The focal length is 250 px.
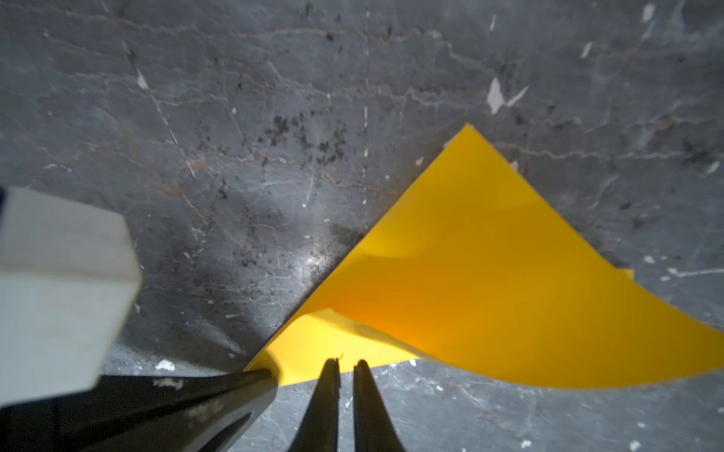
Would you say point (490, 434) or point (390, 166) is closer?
point (390, 166)

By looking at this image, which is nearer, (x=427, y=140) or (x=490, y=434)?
(x=427, y=140)

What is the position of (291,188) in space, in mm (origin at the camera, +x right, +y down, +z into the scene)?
(-22, -14, 103)

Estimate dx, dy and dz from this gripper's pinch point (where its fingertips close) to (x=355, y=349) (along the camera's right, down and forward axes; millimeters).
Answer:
(5, 6, 30)

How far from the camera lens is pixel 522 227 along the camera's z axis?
0.09 metres

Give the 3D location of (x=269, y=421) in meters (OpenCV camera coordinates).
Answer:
(-0.047, 0.112, 0.156)

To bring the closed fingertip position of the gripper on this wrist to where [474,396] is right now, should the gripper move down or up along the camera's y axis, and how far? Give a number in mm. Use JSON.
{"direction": "down", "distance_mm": 31}

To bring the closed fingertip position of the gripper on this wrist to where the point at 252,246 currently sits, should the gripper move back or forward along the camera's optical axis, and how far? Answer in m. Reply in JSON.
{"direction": "forward", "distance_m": 0.020}

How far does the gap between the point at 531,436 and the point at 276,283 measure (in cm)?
15.4

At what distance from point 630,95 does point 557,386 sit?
0.384 feet

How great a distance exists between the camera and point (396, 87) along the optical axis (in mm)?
86

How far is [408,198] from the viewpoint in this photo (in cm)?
9.6

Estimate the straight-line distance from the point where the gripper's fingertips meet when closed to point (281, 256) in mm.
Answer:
51

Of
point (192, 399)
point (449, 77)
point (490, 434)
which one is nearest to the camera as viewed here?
point (449, 77)

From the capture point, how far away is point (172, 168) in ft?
0.35

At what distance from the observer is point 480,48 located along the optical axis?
0.08m

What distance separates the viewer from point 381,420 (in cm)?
6.4

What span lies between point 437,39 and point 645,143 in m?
0.07

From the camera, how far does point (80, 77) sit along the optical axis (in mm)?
97

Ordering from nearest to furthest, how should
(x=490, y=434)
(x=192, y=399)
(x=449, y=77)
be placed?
(x=449, y=77)
(x=192, y=399)
(x=490, y=434)

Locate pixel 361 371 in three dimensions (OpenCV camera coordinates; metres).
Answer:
(0.005, 0.045, 0.084)

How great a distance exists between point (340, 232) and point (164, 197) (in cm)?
7.8

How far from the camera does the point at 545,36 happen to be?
0.08 m

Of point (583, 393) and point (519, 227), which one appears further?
point (583, 393)

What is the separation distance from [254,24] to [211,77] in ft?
0.08

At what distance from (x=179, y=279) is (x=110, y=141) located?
0.06m

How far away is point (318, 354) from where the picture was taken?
12.9cm
